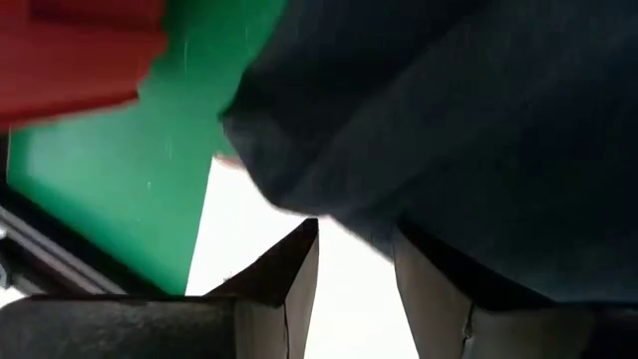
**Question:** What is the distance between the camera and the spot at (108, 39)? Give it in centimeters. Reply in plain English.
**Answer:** The spot at (108, 39) has a depth from the camera of 12.0cm.

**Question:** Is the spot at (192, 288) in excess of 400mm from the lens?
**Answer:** no

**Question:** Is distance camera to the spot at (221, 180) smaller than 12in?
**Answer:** yes

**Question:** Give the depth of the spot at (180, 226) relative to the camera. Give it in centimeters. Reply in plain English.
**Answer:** The distance from the camera to the spot at (180, 226) is 20.6cm.

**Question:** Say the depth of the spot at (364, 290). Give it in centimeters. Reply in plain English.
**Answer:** The range from the camera to the spot at (364, 290) is 16.9cm.

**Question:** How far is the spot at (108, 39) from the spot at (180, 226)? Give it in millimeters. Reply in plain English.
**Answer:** The actual distance between the spot at (108, 39) and the spot at (180, 226) is close to 119mm.

